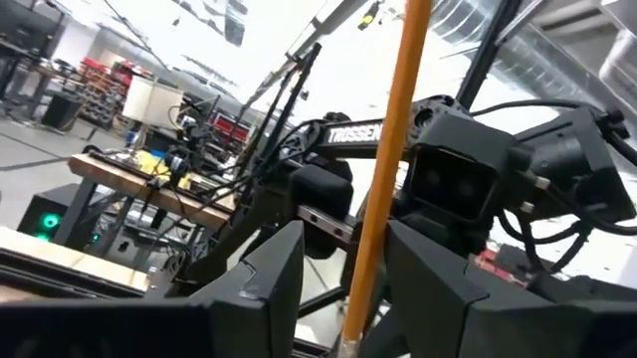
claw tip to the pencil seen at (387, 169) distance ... 2.9 cm.
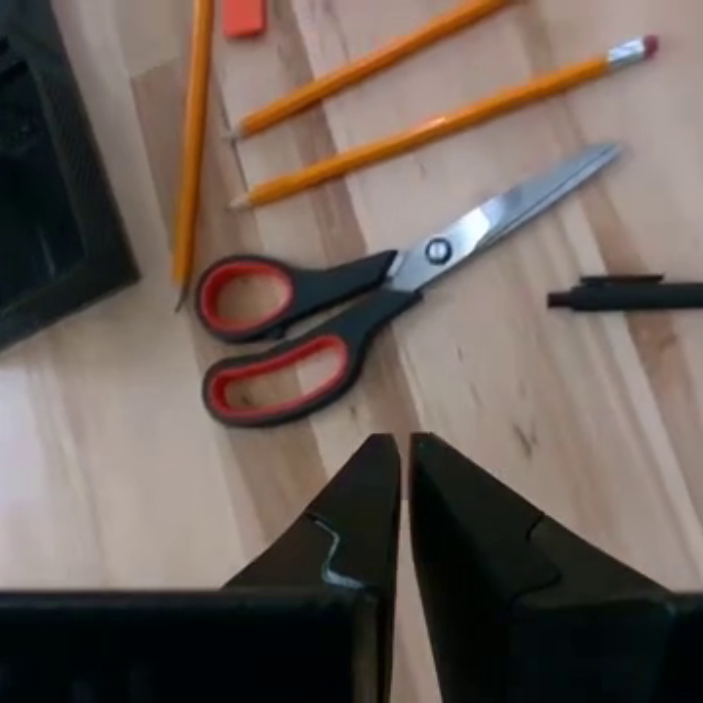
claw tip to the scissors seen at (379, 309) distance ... 15.2 cm.
